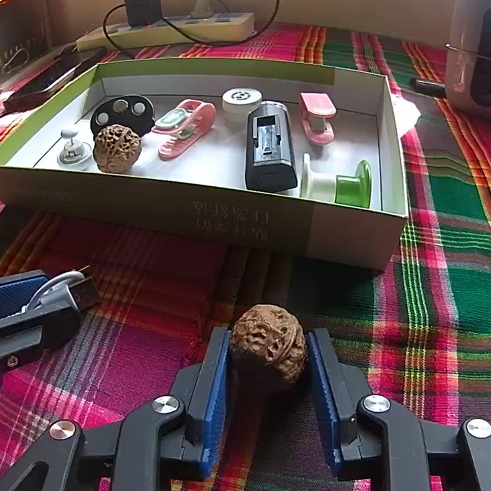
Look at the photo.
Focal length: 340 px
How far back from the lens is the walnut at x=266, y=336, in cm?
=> Approximately 10.5 centimetres.
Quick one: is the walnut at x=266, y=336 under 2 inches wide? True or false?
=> true
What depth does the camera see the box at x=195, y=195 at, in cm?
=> Roughly 13.7 centimetres.
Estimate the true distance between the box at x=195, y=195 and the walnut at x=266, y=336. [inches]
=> I get 2.6 inches.
